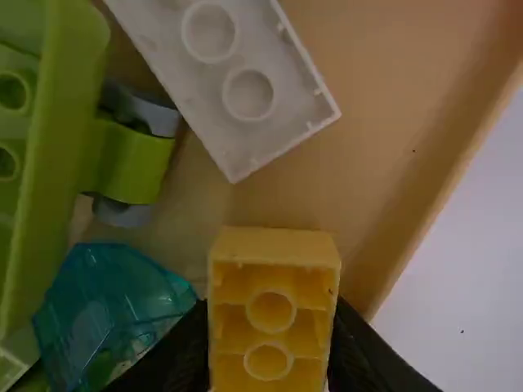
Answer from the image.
(1) Okay so which is closer to the fingers, the yellow block at pixel [274, 286] or the grey block at pixel [221, 77]?
Solution: yellow block
